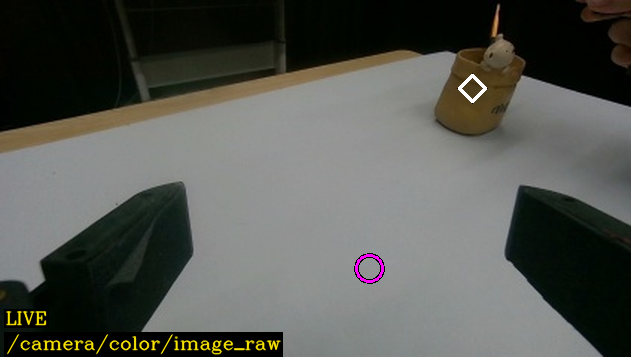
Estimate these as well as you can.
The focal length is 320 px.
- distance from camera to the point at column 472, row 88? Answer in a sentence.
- The depth of the point at column 472, row 88 is 34.3 cm.
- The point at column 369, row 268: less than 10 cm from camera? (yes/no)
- No.
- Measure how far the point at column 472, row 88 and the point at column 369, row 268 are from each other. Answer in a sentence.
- Measured in 3D, the distance from the point at column 472, row 88 to the point at column 369, row 268 is 24.0 cm.
